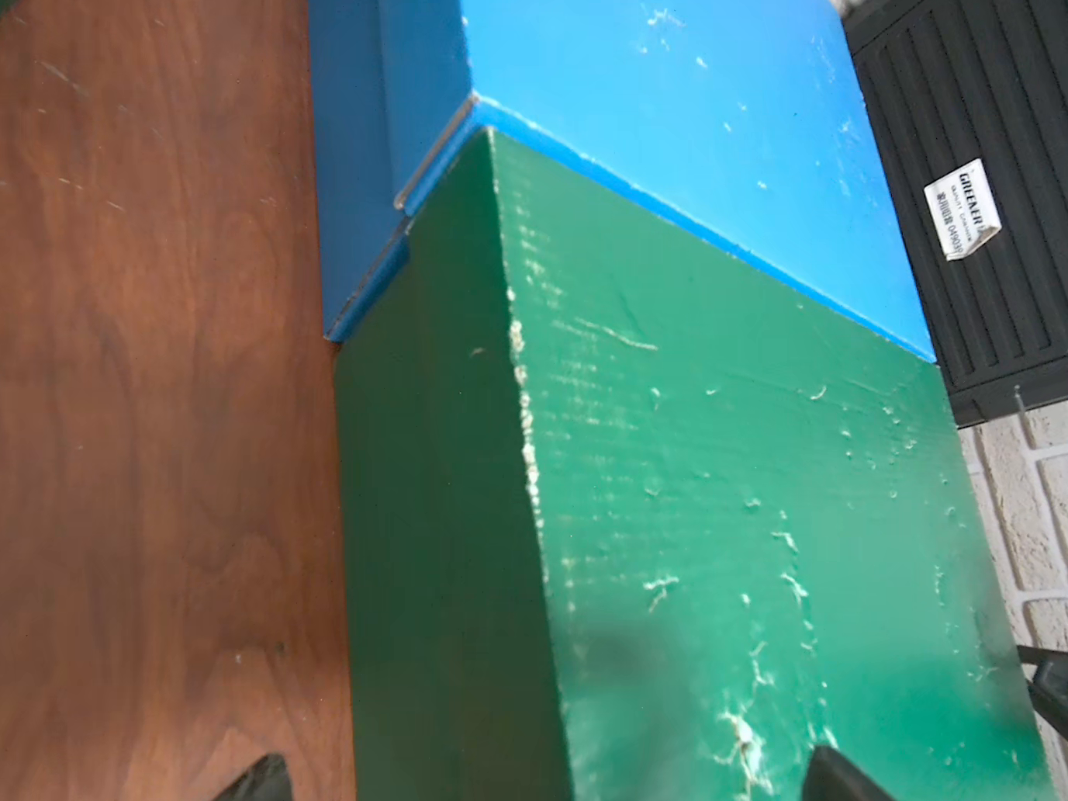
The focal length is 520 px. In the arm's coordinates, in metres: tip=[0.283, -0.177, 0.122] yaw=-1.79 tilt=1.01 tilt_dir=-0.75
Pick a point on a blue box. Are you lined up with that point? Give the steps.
Blue box: at (690, 95)
Spot straight below the gripper: (543, 759)
Offset right in the picture ≈ 0.053 m
Offset up in the picture ≈ 0.193 m
Picture right, in the arm's axes = (cos(yaw), sin(yaw)) = (cos(-1.79), sin(-1.79)) = (-0.217, -0.976)
Picture up, in the arm's axes = (-sin(yaw), cos(yaw)) = (0.976, -0.217)
Move = offset right * picture right + offset up * picture up = 0.053 * (-0.217, -0.976) + 0.193 * (0.976, -0.217) = (0.177, -0.094) m
Goal = tip + move = (0.283, -0.177) + (0.177, -0.094) = (0.460, -0.271) m
Length of the move = sqrt(0.177^2 + (-0.094)^2) = 0.200 m
Lined up (within 0.02 m)? 0.200 >= 0.02, so no
